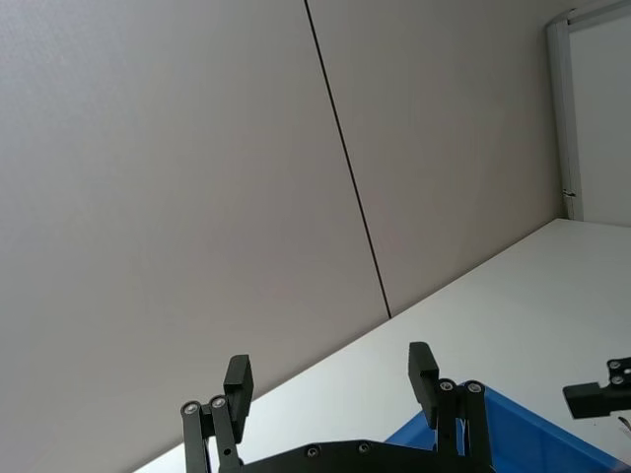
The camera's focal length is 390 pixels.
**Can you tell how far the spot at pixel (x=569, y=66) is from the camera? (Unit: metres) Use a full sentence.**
From the lens, the spot at pixel (x=569, y=66) is about 0.645 m away.

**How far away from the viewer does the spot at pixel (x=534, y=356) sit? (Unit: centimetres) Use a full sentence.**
The spot at pixel (x=534, y=356) lies at roughly 45.2 cm from the camera.

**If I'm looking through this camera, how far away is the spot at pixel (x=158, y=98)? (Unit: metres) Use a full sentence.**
The distance from the camera to the spot at pixel (x=158, y=98) is 0.424 m.

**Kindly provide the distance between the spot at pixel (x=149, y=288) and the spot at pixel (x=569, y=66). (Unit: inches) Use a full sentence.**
In the real scene, the spot at pixel (x=149, y=288) and the spot at pixel (x=569, y=66) are separated by 28.8 in, point to point.

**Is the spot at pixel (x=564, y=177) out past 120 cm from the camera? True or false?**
False.

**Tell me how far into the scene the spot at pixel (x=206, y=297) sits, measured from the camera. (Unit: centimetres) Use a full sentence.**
The distance between the lens and the spot at pixel (x=206, y=297) is 48.1 cm.

